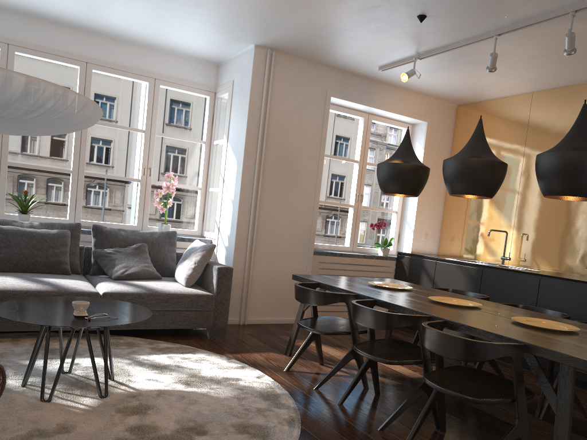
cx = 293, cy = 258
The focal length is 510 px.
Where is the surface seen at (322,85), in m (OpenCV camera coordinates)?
(0.31, -1.84, 5.40)

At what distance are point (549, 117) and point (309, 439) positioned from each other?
4.45m

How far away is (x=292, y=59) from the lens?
17.0ft

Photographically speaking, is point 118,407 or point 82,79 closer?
point 118,407

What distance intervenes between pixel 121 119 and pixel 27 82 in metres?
57.1

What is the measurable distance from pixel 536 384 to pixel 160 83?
4709 millimetres

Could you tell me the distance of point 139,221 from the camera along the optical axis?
5.55 m

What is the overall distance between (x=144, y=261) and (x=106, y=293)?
0.77 meters

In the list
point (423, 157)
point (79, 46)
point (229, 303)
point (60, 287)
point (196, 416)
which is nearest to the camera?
point (196, 416)

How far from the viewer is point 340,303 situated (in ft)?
19.2

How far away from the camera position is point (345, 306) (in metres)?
5.89

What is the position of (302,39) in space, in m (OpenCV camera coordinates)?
(0.08, -2.02, 4.68)

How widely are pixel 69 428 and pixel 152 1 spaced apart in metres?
3.42

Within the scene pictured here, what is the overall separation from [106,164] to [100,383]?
184 feet

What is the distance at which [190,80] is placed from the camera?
5.64m

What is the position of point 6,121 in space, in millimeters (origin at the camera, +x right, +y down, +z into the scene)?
(-1435, -684, 2530)

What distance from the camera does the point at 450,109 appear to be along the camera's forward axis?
6365 mm

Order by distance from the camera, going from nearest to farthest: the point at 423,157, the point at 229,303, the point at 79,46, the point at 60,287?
the point at 60,287 → the point at 229,303 → the point at 79,46 → the point at 423,157

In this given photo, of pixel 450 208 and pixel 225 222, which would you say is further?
pixel 450 208

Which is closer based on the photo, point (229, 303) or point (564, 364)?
point (564, 364)

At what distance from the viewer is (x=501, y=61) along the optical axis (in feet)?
15.3

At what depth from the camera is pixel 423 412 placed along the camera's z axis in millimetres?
2766

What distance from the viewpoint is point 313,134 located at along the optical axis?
17.8 ft
